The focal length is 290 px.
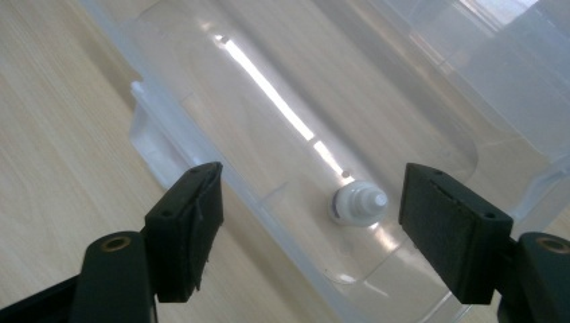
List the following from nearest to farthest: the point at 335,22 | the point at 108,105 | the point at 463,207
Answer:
the point at 463,207
the point at 108,105
the point at 335,22

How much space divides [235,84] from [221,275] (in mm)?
161

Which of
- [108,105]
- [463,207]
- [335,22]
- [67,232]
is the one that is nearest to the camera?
[463,207]

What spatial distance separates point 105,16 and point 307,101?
0.203m

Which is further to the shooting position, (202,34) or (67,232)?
(202,34)

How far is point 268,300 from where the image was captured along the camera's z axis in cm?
22.7

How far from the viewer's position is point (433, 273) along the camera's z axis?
23.6 centimetres

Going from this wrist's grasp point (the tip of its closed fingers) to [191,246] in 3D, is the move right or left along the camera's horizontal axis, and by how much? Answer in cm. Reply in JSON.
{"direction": "left", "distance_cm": 3.2}

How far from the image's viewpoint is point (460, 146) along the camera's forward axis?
10.14 inches

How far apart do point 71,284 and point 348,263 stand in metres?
0.206

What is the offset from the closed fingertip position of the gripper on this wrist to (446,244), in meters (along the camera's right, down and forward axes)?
(0.035, 0.016, -0.034)

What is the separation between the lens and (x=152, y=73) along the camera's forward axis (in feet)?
0.848

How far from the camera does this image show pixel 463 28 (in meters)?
0.279

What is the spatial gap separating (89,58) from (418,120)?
0.984 feet

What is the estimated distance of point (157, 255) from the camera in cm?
6.8

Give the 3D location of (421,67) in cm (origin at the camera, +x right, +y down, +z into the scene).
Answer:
(12.7, -8.7, 27.0)

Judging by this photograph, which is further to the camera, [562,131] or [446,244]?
[562,131]

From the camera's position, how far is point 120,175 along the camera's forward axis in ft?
0.789

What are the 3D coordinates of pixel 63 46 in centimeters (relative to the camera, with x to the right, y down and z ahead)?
(-19.9, -10.3, 26.1)

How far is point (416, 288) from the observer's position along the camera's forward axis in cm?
23.3

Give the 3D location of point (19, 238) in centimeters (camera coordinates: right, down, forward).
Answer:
(-20.8, 6.1, 22.8)

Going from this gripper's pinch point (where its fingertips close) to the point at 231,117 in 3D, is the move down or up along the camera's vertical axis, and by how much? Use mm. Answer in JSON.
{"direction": "up", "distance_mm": 44}

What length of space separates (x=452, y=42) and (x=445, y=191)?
0.848 feet

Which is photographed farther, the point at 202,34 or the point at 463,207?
the point at 202,34

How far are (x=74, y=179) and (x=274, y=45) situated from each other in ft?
0.676

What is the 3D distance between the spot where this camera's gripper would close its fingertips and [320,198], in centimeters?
13.5

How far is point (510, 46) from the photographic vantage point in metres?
0.278
